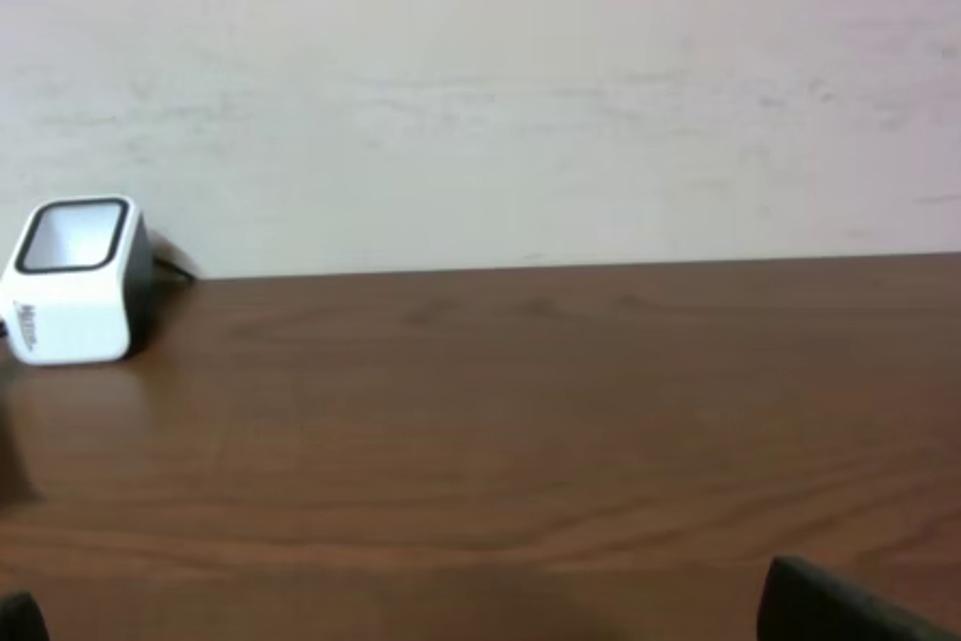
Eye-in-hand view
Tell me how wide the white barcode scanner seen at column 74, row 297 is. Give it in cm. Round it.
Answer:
10cm
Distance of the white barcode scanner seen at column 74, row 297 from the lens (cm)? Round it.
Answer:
47cm
